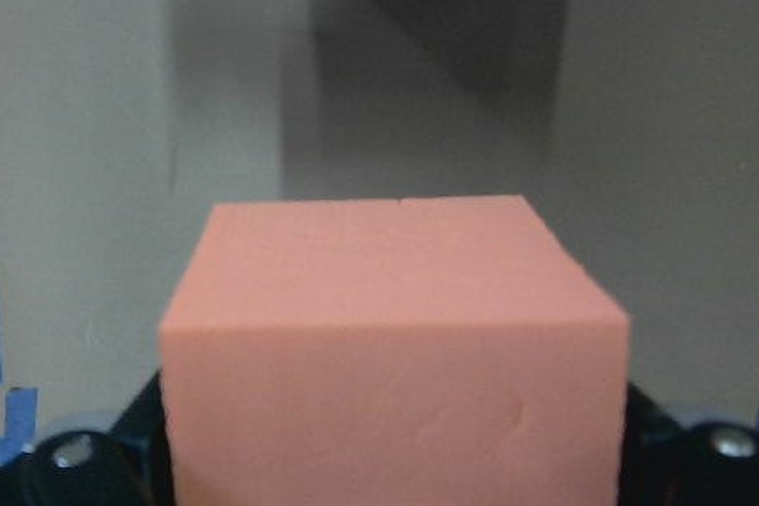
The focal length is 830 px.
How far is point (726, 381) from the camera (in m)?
0.25
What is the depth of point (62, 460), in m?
0.10
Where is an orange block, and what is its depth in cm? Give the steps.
Position in the image: (397, 374)
Endpoints: (163, 386), (623, 386)
Size in pixels = 623 - 163 = 460 px
Physical size ~ 6.3 cm
Depth = focal length * physical size / size in pixels = 830 * 6.3 / 460 = 11.4 cm
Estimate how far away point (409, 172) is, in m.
0.23
